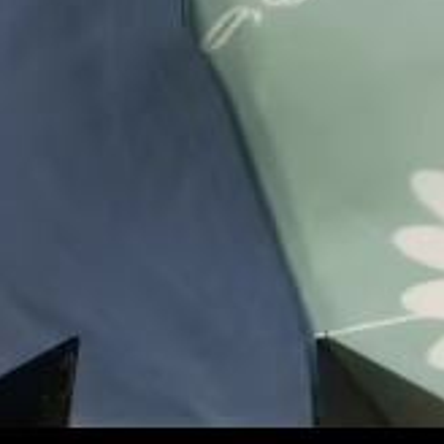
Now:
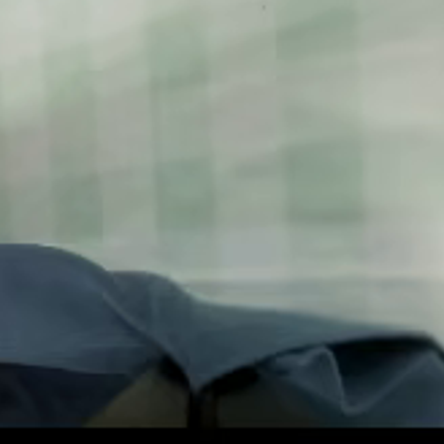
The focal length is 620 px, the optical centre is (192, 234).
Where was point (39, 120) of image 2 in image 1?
out of view
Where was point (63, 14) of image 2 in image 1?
out of view
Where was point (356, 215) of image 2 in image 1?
out of view
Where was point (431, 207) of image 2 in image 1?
out of view
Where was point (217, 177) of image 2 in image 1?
out of view
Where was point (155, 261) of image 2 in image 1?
out of view
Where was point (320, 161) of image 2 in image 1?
out of view
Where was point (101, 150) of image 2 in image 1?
out of view
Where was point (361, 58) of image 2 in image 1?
out of view
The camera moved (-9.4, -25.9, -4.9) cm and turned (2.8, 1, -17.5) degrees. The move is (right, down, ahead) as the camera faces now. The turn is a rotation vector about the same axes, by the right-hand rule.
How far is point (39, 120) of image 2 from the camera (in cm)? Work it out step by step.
Match in image 1: out of view, so can't triangulate
Depth ≈ 39.4 cm
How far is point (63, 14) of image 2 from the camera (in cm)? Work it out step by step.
Match in image 1: out of view, so can't triangulate
Depth ≈ 37.7 cm
